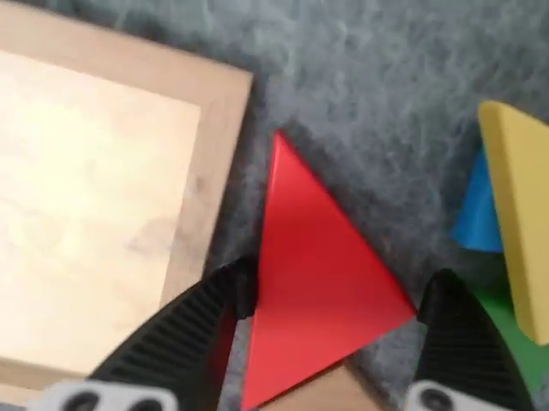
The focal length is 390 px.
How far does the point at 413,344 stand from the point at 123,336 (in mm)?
94

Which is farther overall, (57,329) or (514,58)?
(57,329)

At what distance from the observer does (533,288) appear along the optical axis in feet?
0.317

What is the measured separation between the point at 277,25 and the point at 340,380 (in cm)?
10.7

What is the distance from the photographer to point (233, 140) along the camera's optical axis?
0.093 meters

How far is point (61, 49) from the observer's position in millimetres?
85

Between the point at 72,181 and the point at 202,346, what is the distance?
0.184ft

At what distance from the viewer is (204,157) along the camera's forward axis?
9.5cm

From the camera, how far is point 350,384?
12.7 cm

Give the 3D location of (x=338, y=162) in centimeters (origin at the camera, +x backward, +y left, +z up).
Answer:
(-10.3, -1.8, 1.0)

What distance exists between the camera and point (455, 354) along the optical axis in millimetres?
83

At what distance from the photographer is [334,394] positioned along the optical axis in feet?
0.423

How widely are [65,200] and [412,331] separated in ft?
0.367

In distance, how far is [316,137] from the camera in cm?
10.1

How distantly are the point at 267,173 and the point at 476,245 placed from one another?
5.8 cm

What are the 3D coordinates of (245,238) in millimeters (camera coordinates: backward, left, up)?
(-114, 7, -11)

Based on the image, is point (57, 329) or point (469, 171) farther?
point (57, 329)

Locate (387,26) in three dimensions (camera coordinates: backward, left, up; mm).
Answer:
(-89, -27, 40)

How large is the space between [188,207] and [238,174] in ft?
0.053

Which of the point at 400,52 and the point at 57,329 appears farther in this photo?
the point at 57,329

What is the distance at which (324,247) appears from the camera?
0.106 m
